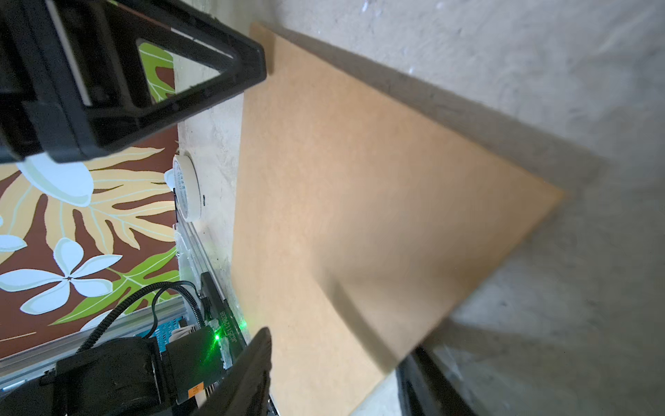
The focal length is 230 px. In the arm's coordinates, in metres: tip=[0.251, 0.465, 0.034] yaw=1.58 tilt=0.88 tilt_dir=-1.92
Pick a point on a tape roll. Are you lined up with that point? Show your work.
Tape roll: at (188, 192)
Going straight down, the gripper lands at: (362, 320)
Offset right in the picture ~ -0.310 m
Offset up in the picture ~ 0.023 m
Picture right, in the arm's axes = (cos(yaw), sin(yaw)) = (cos(1.58), sin(1.58)) = (-0.009, 1.000)
Picture up, in the arm's axes = (-sin(yaw), cos(yaw)) = (-1.000, -0.009)
Move = offset right * picture right + offset up * picture up = -0.310 * (-0.009, 1.000) + 0.023 * (-1.000, -0.009) = (-0.020, -0.310) m
Goal = tip + move = (0.251, 0.465) + (-0.020, -0.310) = (0.231, 0.155) m
Length of the move = sqrt((-0.020)**2 + (-0.310)**2) = 0.311 m
Lined up (within 0.02 m)? 0.311 >= 0.02, so no
